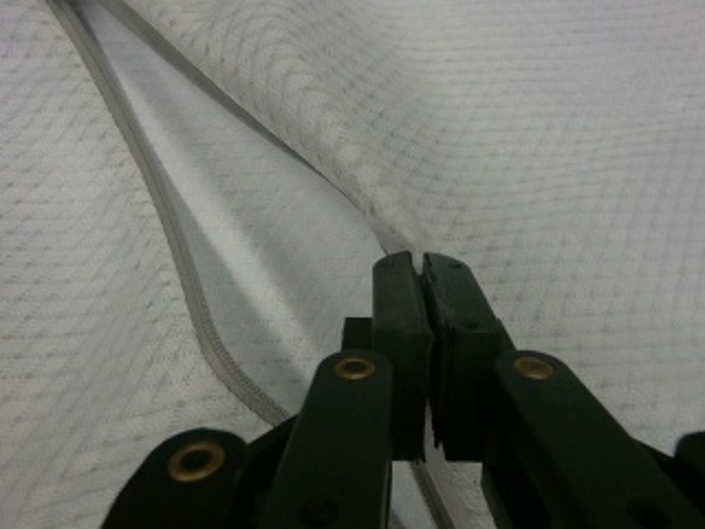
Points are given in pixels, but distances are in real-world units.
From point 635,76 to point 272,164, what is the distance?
161 mm

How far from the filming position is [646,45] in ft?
0.673

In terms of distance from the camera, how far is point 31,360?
145 millimetres

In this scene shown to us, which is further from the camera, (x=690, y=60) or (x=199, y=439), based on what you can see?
(x=690, y=60)

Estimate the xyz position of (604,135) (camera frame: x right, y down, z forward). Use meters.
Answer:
(0.105, -0.054, 0.194)

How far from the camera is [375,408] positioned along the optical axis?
65 mm

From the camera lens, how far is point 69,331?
0.155 meters

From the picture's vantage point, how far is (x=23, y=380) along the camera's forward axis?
0.460 ft

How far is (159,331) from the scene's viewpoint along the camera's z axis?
156 millimetres

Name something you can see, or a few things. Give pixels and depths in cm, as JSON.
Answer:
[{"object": "zipper", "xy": [168, 219], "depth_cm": 17.2}]

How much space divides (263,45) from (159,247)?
81mm

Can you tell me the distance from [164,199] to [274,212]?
0.130ft

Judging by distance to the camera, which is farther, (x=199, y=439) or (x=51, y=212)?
(x=51, y=212)

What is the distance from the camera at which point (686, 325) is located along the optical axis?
17.1 centimetres

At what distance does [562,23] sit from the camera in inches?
8.11

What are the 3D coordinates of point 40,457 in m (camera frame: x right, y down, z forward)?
(-0.080, 0.050, 0.126)
